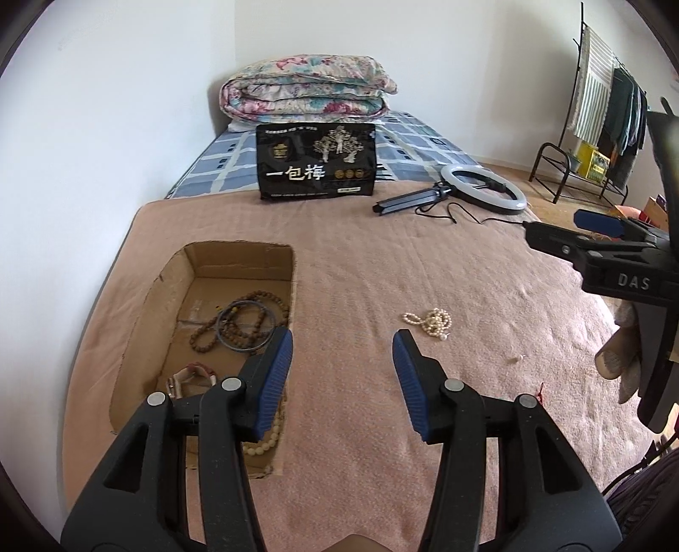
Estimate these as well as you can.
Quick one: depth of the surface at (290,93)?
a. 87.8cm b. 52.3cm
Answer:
a.
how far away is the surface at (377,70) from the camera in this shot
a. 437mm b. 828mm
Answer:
b.
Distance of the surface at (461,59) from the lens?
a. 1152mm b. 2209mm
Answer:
a.
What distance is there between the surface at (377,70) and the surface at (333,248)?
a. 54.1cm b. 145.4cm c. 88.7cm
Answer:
c.
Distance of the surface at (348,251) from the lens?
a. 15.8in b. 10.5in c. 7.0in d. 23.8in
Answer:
a.
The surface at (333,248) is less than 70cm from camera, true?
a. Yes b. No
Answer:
a.
